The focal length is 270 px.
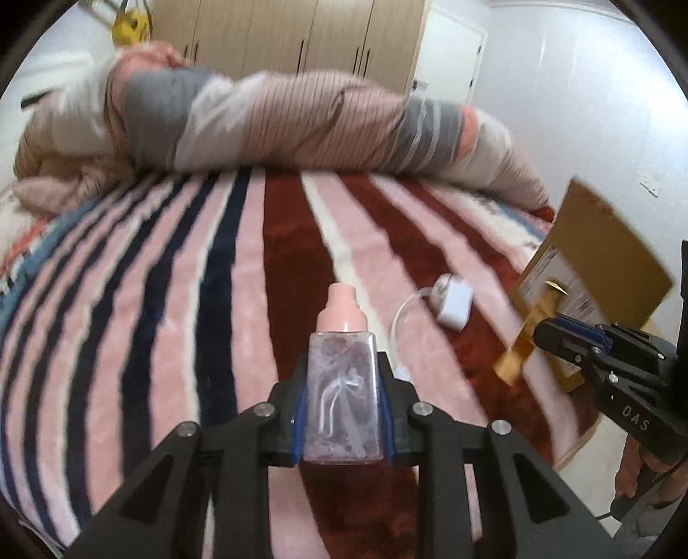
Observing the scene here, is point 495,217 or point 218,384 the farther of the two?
point 495,217

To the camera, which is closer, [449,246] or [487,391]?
[487,391]

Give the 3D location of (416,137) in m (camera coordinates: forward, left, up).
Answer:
(0.488, -0.160, 0.331)

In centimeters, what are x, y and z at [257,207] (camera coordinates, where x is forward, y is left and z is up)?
(38.3, 13.2, 13.0)

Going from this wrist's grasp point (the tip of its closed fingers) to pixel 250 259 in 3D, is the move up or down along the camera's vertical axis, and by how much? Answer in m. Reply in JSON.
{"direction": "up", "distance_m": 0.067}

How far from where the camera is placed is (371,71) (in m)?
1.488

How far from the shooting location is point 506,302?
0.939ft

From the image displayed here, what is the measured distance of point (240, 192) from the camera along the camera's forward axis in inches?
17.05

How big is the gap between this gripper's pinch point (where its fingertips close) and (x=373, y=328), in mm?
103

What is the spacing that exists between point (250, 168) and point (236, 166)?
0.146 feet

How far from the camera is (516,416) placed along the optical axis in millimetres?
178

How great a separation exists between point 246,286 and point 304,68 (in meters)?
1.974

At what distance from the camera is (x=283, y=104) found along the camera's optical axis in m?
0.398

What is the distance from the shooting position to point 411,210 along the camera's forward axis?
0.433 metres

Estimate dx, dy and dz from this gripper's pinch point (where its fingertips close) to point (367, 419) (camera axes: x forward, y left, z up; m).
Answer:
(-0.042, -0.009, -0.013)

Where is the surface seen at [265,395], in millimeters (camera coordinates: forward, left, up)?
(169, 55, -74)

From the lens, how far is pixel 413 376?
0.655ft

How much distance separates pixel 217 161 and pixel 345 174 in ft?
0.917

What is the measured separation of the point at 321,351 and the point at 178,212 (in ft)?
1.255

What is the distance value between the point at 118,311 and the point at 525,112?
2.851 metres

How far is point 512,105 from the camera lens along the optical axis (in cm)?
165.3

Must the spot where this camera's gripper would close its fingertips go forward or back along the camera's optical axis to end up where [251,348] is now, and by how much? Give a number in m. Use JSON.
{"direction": "forward", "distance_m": 0.064}

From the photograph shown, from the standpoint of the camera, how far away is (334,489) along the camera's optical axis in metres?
0.131

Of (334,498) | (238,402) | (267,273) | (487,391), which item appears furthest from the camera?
(267,273)

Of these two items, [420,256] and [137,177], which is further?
[137,177]

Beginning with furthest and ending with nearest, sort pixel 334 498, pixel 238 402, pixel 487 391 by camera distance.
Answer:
pixel 487 391, pixel 238 402, pixel 334 498

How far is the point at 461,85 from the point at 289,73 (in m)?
1.965
